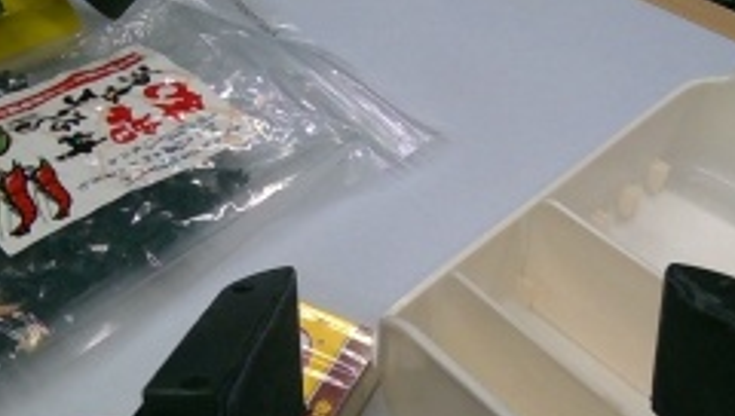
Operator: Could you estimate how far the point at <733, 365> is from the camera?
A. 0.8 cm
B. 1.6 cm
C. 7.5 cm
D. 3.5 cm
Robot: C
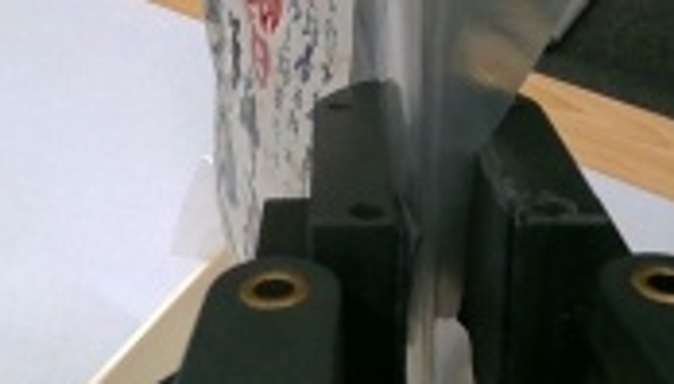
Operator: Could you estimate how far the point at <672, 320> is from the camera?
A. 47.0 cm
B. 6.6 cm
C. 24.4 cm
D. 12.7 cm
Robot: B
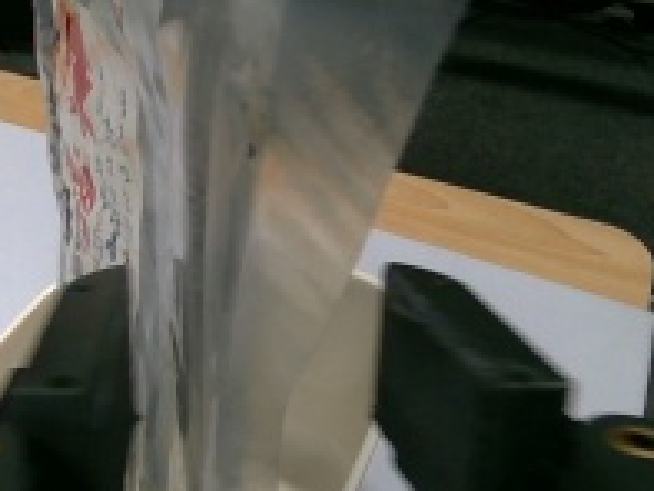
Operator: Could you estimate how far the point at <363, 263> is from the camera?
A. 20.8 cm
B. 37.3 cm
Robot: B
